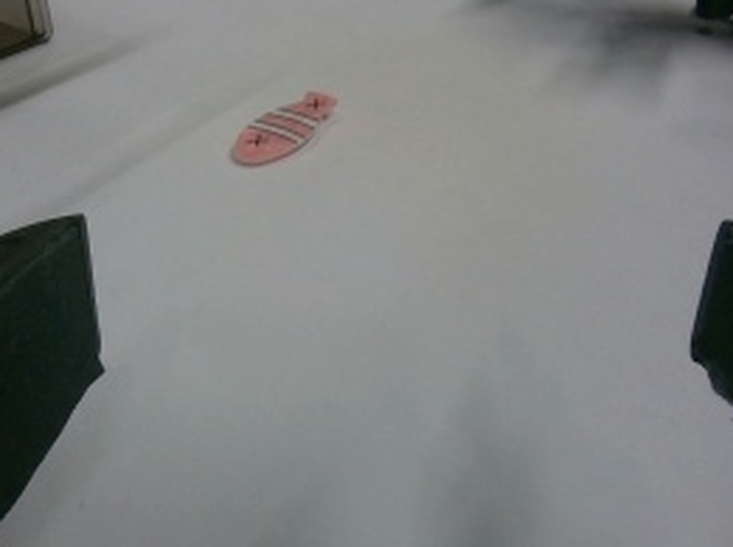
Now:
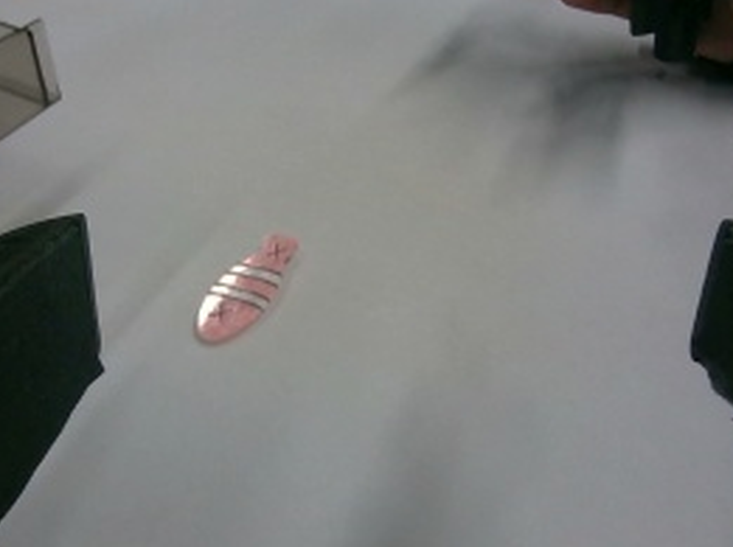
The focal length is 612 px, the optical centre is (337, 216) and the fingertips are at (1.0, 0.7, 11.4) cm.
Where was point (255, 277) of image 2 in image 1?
[294, 120]
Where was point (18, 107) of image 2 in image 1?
out of view
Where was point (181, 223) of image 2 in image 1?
[228, 79]
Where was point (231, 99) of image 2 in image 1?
[288, 3]
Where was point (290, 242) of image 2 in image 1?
[329, 99]
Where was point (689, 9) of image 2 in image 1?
out of view
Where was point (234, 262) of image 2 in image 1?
[275, 107]
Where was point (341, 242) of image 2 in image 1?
[379, 108]
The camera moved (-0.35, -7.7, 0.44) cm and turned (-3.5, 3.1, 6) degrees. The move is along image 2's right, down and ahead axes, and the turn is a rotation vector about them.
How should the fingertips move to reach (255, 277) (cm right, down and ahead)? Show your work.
Match in image 1: (294, 120)
Lens distortion: small
Corrected for the turn = (294, 120) rotated by (3.5, -3.1, -6) degrees = (248, 88)
Disparity in y = 88 − 277 = -189 px
Pixels from centre = 88 − 216 = -128 px
Depth = (focal length × move down − pixels from centre × move ahead) ÷ disparity = (612 × (-7.7) − (-128) × 0.44) ÷ (-189) = (-4712.4 − (-56.32)) ÷ (-189) = -4656.08 ÷ (-189) = 24.6 cm
Right of the camera = (x − centre x) × depth ÷ focal length = (255 − 337) × 24.6 ÷ 612 = -3.3 cm
Down from the camera = (y − centre y) × depth ÷ focal length = (277 − 216) × 24.6 ÷ 612 = 2.5 cm
From the fingertips = (right, down, depth) − fingertips = (-3.3, 2.5, 24.6) − (1.0, 0.7, 11.4) = (-4.3, 1.8, 13.2) cm
Would the fingertips close on that exact spot? no
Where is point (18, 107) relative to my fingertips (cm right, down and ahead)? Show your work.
Match in image 1: out of view, so can't triangulate
Estimated depth ≈ 20.0 cm
Right of the camera = (x − centre x) × depth ÷ focal length = (18 − 337) × 20.0 ÷ 612 = -10.4 cm
Down from the camera = (y − centre y) × depth ÷ focal length = (107 − 216) × 20.0 ÷ 612 = -3.6 cm
From the fingertips = (right, down, depth) − fingertips = (-10.4, -3.6, 20.0) − (1.0, 0.7, 11.4) = (-11.4, -4.3, 8.6) cm
Would the fingertips close on that exact spot? no
